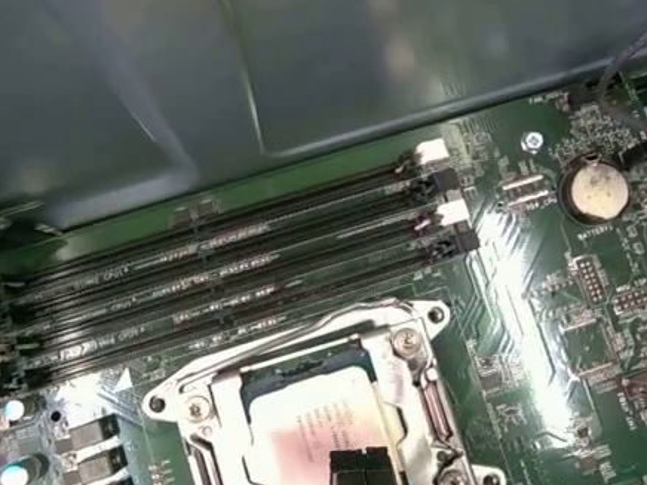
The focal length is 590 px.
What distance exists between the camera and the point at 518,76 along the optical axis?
0.622ft

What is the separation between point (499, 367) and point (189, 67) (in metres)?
0.136

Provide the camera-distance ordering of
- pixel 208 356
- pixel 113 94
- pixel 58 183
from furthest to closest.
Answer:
pixel 208 356 → pixel 58 183 → pixel 113 94

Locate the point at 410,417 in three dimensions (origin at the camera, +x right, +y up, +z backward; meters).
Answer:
(0.027, -0.055, -0.183)

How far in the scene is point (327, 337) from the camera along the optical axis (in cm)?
18.9

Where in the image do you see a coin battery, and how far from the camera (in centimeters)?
(589, 190), 19.7 centimeters

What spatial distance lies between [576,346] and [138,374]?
144 millimetres

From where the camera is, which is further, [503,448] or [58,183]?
[503,448]

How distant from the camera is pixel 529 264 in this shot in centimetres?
19.8

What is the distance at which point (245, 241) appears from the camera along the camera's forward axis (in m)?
0.194

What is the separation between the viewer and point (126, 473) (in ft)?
0.602

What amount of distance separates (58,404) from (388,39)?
0.487 ft

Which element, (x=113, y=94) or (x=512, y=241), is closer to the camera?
(x=113, y=94)

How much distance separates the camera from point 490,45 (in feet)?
0.515

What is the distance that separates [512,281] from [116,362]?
13.3 centimetres

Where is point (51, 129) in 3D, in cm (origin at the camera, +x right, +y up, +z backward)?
(-6.1, 2.5, -13.1)

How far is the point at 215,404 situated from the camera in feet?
0.598

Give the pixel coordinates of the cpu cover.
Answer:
(428, 393)

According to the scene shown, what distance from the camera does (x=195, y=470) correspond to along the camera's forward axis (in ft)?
0.595
